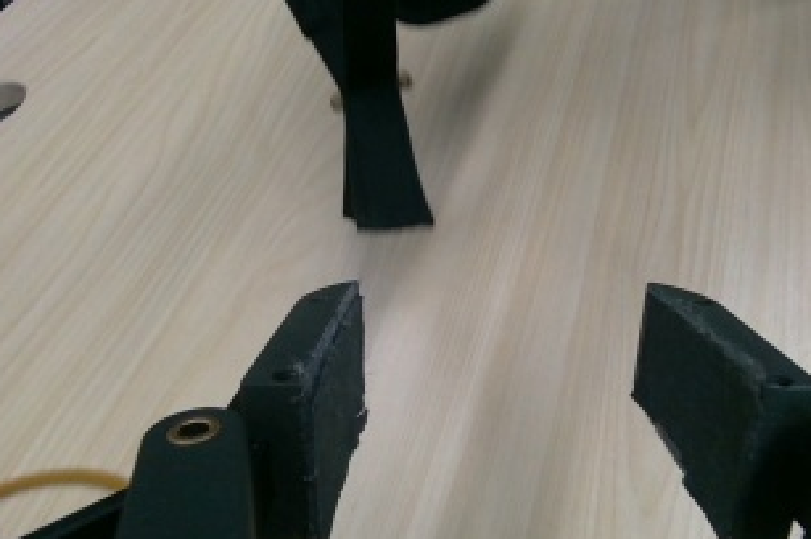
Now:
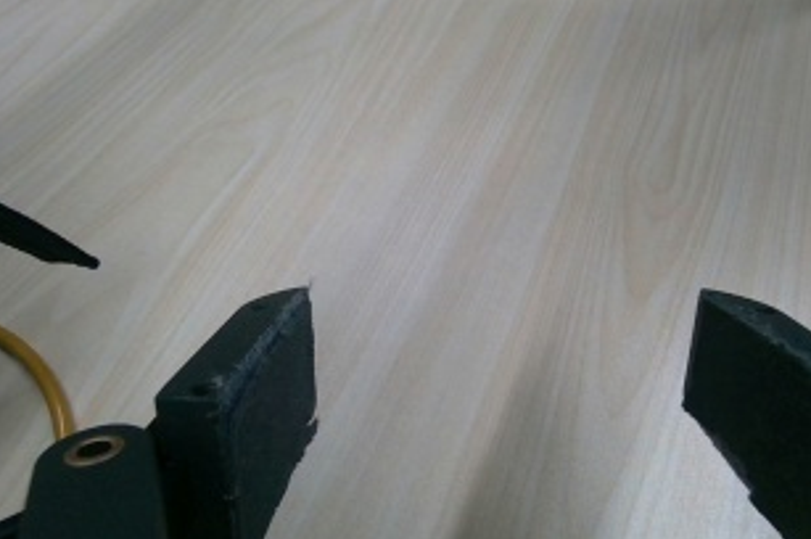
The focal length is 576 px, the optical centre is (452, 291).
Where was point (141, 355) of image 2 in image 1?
hidden
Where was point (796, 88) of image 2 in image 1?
[783, 171]
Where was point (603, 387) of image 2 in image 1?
[636, 497]
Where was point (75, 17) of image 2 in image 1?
[132, 182]
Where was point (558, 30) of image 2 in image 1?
[558, 138]
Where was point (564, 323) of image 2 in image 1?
[595, 439]
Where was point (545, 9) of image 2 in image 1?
[543, 117]
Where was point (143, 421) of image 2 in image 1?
out of view
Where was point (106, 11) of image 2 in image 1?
[158, 172]
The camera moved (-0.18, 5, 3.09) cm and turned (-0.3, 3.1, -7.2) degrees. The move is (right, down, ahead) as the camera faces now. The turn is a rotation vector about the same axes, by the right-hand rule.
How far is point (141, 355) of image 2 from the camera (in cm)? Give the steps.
Same point in image 1: hidden, so can't triangulate
Depth ≈ 18.4 cm
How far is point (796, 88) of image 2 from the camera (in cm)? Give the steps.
Same point in image 1: (783, 171)
Lens distortion: small
With the camera's turn undone = (783, 171) rotated by (0.3, -3.1, 7.2) degrees = (755, 211)
Disparity in y = 211 - 88 = 123 px
Pixels from centre = 211 - 291 = -80 px
Depth = (focal length * move down - pixels from centre * move ahead) / disparity = (576 * 5 - (-80) * 3.09) / 123 = (2880 - (-247.2)) / 123 = 3127.2 / 123 = 25.4 cm
